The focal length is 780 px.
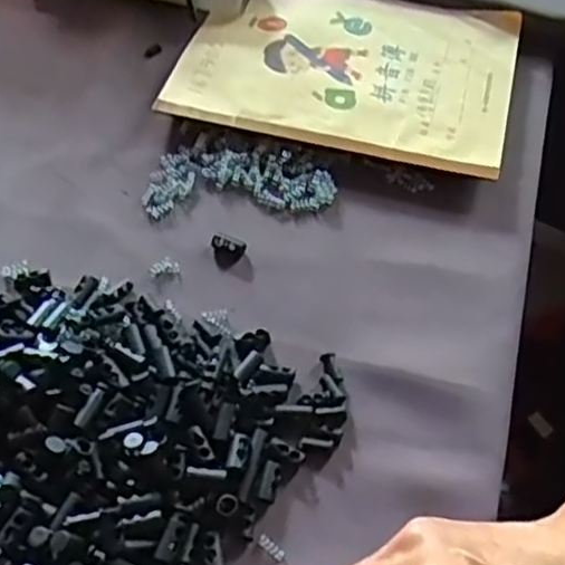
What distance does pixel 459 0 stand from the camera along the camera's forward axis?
53.5 centimetres

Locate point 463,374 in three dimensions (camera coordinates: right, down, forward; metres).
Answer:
(0.093, 0.047, 0.394)

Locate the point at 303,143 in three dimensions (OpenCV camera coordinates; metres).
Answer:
(0.013, -0.083, 0.469)

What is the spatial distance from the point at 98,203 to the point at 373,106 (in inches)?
6.84

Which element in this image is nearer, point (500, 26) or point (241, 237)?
point (241, 237)

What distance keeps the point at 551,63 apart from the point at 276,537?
0.374 metres

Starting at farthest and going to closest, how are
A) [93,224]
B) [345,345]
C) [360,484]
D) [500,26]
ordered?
[500,26]
[93,224]
[345,345]
[360,484]

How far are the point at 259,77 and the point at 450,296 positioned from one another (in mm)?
186

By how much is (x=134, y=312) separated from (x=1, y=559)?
13.5 cm

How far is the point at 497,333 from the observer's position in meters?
0.411

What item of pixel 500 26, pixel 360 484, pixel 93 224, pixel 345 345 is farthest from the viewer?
pixel 500 26

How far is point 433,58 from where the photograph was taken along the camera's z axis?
1.658 feet

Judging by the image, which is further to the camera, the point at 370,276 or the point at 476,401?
the point at 370,276

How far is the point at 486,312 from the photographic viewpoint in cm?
41.7

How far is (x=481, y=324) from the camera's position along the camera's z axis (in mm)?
413

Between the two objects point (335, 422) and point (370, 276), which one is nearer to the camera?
point (335, 422)

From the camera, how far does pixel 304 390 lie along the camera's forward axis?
39.1 centimetres

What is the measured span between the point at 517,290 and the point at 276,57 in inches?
8.47

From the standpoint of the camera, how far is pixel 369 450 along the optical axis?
375 millimetres

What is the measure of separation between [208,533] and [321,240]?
176 millimetres

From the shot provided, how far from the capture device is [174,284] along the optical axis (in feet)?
1.402

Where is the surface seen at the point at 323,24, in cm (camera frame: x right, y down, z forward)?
(2.8, -17.3, 52.7)

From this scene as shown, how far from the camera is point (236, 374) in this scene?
38.6cm
